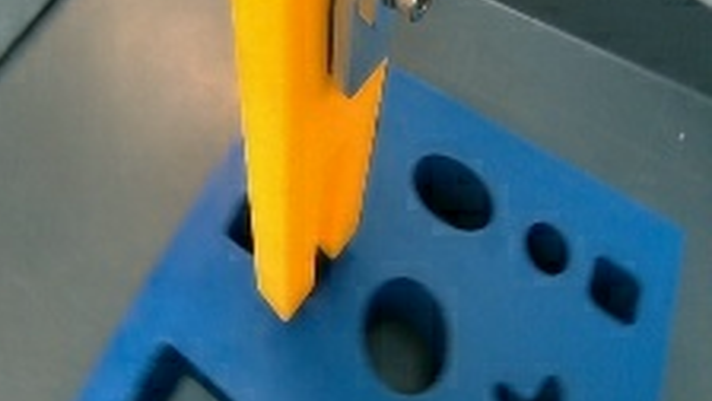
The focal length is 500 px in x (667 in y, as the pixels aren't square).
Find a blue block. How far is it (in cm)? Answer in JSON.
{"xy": [519, 307], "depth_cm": 24.0}
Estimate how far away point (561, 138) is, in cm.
33.8
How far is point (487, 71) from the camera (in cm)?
36.6
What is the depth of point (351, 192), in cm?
21.3
